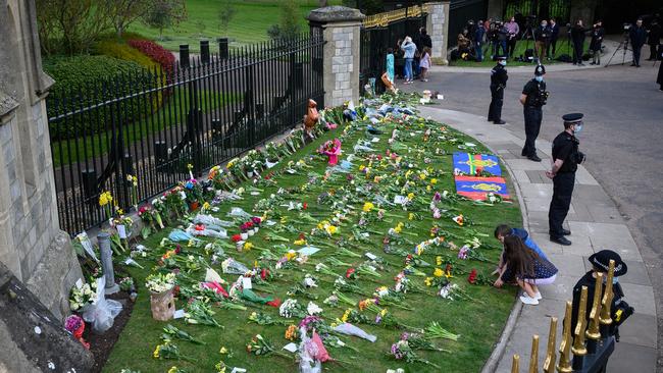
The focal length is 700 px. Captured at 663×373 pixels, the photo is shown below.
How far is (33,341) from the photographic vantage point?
5.36 metres

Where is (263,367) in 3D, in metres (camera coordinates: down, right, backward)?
(1.75, -0.66, -6.73)

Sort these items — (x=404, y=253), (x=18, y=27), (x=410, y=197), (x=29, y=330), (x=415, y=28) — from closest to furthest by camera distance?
1. (x=29, y=330)
2. (x=18, y=27)
3. (x=404, y=253)
4. (x=410, y=197)
5. (x=415, y=28)

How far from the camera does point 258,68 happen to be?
45.7ft

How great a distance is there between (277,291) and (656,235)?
5914 mm

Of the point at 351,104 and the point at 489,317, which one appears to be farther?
the point at 351,104

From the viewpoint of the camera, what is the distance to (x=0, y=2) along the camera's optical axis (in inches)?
249

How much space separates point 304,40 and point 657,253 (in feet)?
30.2

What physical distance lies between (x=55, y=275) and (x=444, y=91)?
16.9 metres

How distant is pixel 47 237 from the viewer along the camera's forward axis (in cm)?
740

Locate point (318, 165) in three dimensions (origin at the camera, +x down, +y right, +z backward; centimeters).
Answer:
(-41, -25, -1363)

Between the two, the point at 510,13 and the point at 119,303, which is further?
the point at 510,13

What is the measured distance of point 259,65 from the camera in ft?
45.7

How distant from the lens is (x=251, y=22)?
143ft

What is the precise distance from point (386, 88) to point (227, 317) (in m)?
14.9

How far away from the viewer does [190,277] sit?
8477mm

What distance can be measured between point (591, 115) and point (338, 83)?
6.79m

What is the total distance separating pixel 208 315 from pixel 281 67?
8.53m

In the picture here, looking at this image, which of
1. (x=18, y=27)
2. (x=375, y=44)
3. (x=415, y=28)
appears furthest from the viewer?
(x=415, y=28)

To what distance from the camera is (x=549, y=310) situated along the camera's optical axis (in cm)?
810

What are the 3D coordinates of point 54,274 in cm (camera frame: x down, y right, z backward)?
(91, -285, -715)

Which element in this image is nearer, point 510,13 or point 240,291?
point 240,291

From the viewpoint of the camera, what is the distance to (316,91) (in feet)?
56.7
